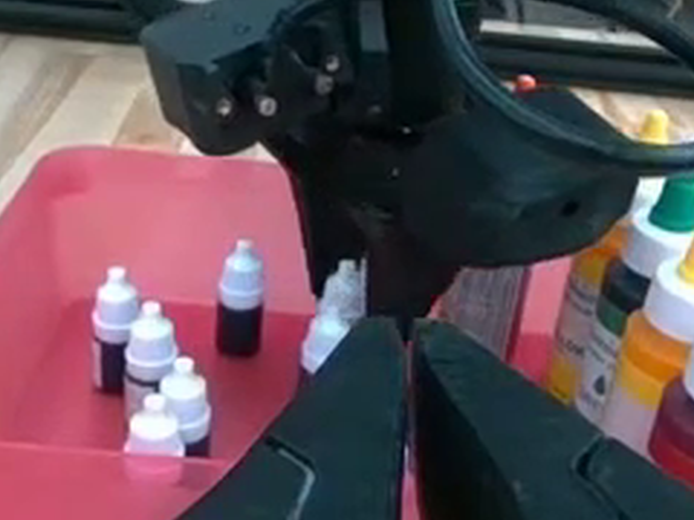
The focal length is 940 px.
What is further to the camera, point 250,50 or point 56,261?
point 56,261

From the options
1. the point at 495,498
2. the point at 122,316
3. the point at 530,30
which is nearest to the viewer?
the point at 495,498

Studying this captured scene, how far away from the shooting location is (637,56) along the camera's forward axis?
0.777 m

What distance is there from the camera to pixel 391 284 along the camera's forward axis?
0.320m

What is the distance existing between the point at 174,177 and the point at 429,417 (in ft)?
1.015

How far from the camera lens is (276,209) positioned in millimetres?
393

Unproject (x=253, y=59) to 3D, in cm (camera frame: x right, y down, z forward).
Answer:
(-2.7, -5.7, 26.6)

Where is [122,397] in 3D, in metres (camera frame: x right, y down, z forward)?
(-0.083, 0.051, 0.353)

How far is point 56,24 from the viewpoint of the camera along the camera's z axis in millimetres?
742

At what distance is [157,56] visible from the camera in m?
0.275

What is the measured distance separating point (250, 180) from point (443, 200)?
14.8 centimetres

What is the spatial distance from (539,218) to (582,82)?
55.2 centimetres

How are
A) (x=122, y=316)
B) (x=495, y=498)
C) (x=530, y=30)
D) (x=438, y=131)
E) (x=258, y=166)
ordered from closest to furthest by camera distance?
(x=495, y=498)
(x=438, y=131)
(x=122, y=316)
(x=258, y=166)
(x=530, y=30)

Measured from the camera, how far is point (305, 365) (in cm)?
35.0

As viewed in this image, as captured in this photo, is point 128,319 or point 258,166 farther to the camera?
point 258,166

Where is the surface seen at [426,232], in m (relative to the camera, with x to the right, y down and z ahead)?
(0.022, -0.008, 0.260)

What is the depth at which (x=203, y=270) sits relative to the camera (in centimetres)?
40.6

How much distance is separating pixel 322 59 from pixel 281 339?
6.12 inches

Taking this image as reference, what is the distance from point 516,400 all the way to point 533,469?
13 mm

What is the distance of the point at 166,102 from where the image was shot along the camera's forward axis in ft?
0.916

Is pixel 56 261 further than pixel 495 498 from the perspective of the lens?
Yes

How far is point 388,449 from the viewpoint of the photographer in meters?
0.075

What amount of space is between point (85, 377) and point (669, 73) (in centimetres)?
58.0
